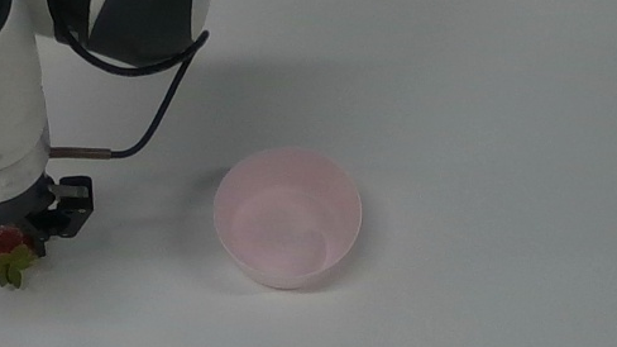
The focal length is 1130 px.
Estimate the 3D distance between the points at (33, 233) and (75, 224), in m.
0.032
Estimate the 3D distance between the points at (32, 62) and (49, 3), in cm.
4.8
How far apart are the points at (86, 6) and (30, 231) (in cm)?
24.1
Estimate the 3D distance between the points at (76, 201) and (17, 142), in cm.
15.1
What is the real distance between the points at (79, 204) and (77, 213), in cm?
1.1
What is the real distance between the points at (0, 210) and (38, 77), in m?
0.142
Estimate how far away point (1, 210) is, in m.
0.762
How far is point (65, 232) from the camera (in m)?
0.873
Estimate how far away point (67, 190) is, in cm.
83.0
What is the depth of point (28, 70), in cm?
62.8
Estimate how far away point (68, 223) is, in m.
0.856
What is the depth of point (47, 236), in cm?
87.6
